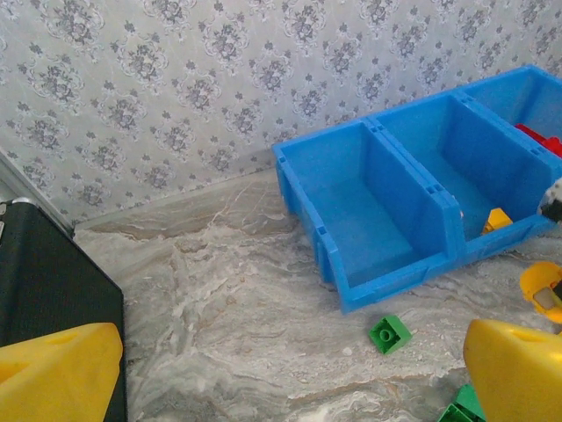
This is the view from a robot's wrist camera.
From where the picture was taken, the black case at (54, 281) is about 12.8 inches away.
From the camera's viewpoint, the farther of the single green lego at (389, 334) and pixel (335, 212) is pixel (335, 212).
As for pixel (124, 179) and pixel (485, 162), the farther away is pixel (124, 179).
